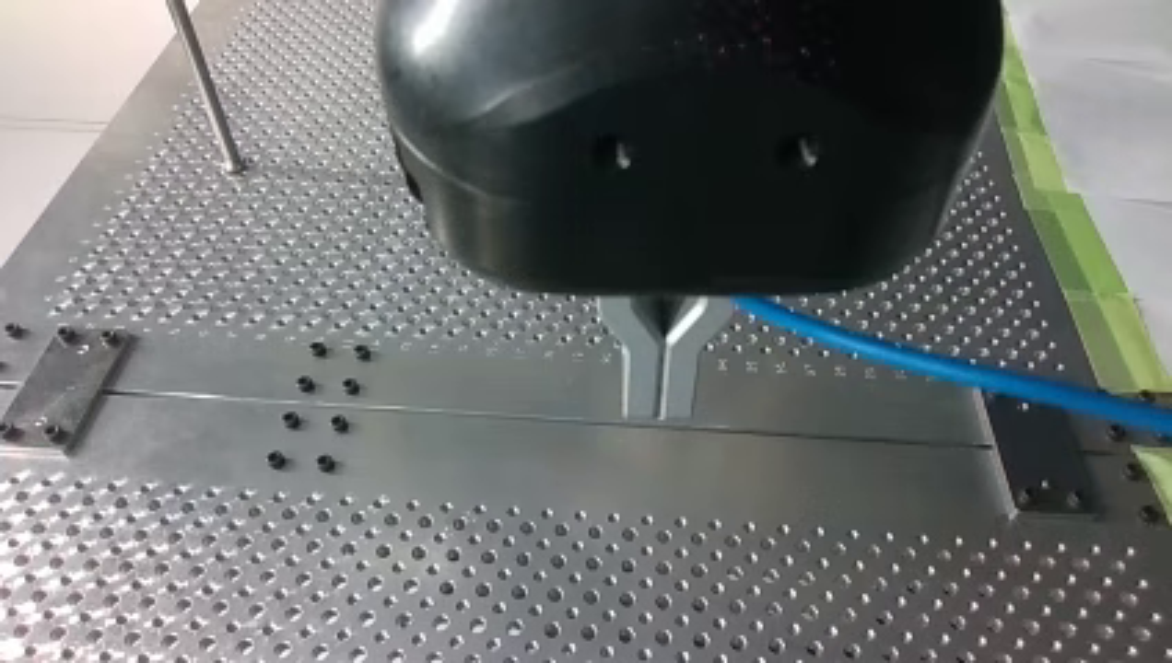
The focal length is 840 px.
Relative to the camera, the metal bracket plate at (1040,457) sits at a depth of 21 inches.
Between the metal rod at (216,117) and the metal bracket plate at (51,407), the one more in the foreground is the metal bracket plate.
